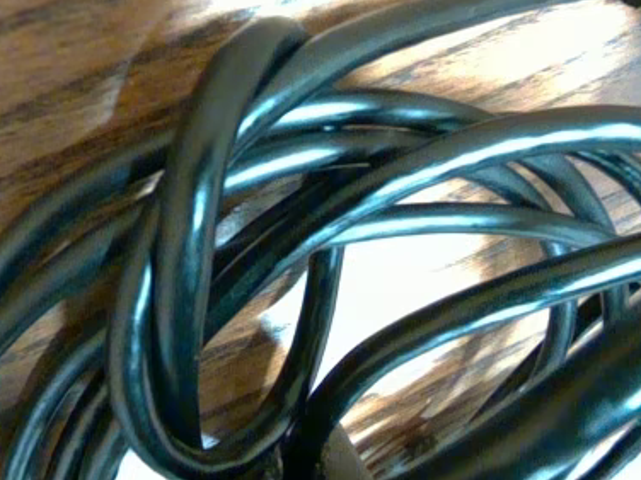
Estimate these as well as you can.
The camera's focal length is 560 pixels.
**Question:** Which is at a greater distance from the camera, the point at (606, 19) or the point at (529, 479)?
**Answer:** The point at (606, 19).

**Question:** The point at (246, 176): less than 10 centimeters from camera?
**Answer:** Yes.

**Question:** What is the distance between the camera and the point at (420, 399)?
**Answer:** 11.3 centimeters.

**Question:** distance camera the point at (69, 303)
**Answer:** 6.5 centimeters.

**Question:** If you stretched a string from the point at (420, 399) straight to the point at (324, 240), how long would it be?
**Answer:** 5.9 centimeters.

